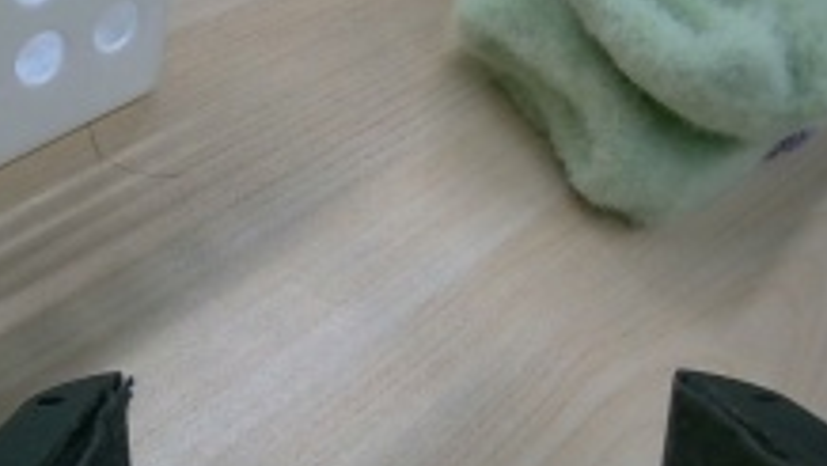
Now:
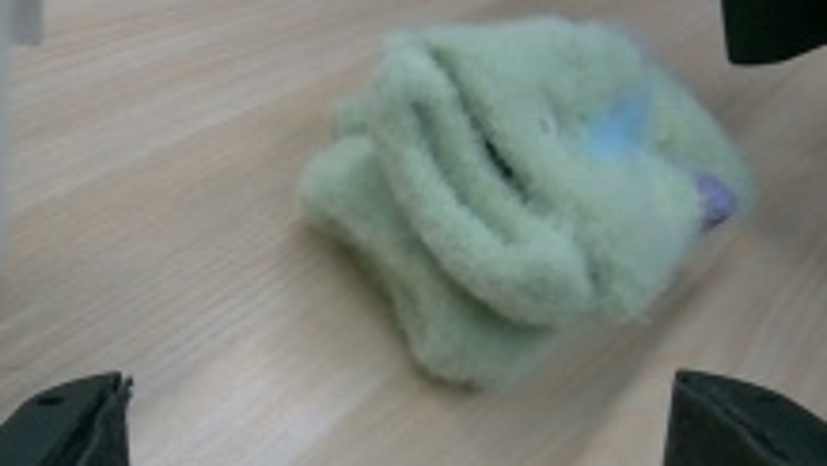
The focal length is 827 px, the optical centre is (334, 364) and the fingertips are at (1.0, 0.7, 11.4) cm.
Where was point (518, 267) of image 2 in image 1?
[711, 55]
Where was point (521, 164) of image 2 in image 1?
out of view
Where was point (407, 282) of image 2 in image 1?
[573, 98]
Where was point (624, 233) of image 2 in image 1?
out of view
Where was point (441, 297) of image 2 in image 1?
[613, 109]
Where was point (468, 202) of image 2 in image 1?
out of view
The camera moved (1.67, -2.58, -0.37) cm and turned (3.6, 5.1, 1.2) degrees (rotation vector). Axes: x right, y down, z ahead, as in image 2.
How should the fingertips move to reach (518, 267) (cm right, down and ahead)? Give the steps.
In image 1: (711, 55)
Lens distortion: small
With the camera's turn undone = (711, 55) rotated by (-3.6, -5.1, -1.2) degrees = (613, 116)
Disparity in y = 116 - 267 = -151 px
Pixels from centre = 116 - 364 = -248 px
Depth = (focal length · move down - pixels from centre · move ahead) / disparity = (827 · (-2.58) - (-248) · (-0.37)) / (-151) = (-2133.66 - 91.76) / (-151) = -2225.42 / (-151) = 14.7 cm
Right of the camera = (x - centre x) · depth / focal length = (518 - 334) · 14.7 / 827 = 3.3 cm
Down from the camera = (y - centre y) · depth / focal length = (267 - 364) · 14.7 / 827 = -1.7 cm
Offset = (right, down, depth) - fingertips = (3.3, -1.7, 14.7) - (1.0, 0.7, 11.4) = (2.3, -2.4, 3.3) cm
Would the fingertips close on that exact spot? no
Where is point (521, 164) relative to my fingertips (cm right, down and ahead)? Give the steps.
In image 1: out of view, so can't triangulate
Depth ≈ 15.9 cm
Right of the camera = (x - centre x) · depth / focal length = (521 - 334) · 15.9 / 827 = 3.6 cm
Down from the camera = (y - centre y) · depth / focal length = (164 - 364) · 15.9 / 827 = -3.8 cm
Offset = (right, down, depth) - fingertips = (3.6, -3.8, 15.9) - (1.0, 0.7, 11.4) = (2.6, -4.5, 4.5) cm
Would the fingertips close on that exact spot? no
